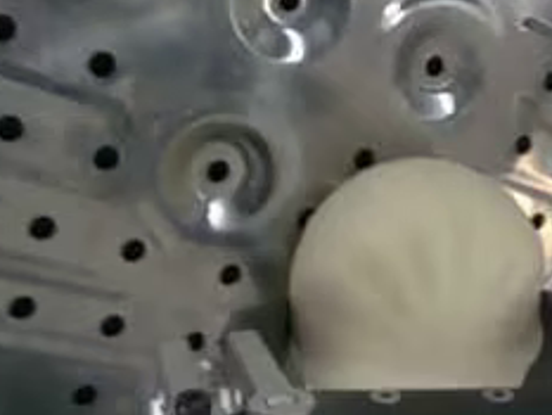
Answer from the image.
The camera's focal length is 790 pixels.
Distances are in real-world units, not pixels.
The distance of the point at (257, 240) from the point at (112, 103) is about 5.9 centimetres.
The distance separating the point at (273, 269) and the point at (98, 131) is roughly 7.1 centimetres.
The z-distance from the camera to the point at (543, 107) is 24.7 centimetres.
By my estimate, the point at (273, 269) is 25.1 centimetres from the camera.
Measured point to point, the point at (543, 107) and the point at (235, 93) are 10.2 centimetres apart.
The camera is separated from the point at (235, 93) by 22.0 centimetres.
